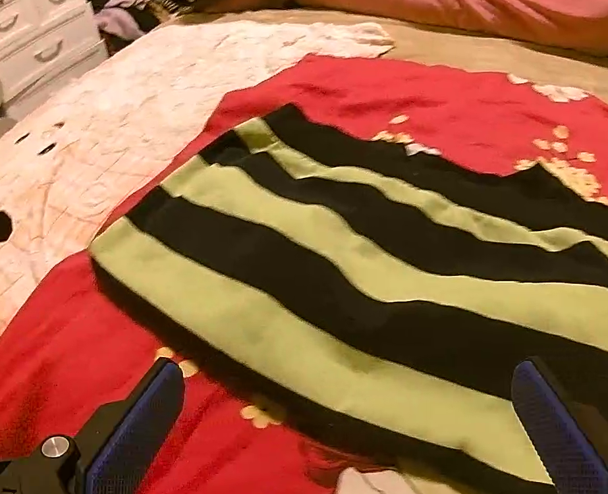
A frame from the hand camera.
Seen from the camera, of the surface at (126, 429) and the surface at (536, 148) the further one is the surface at (536, 148).
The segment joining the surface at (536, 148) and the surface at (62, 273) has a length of 47 centimetres.
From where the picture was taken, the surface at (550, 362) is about 18 centimetres away.
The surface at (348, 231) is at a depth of 27 centimetres.
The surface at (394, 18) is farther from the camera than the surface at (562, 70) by 21 centimetres.
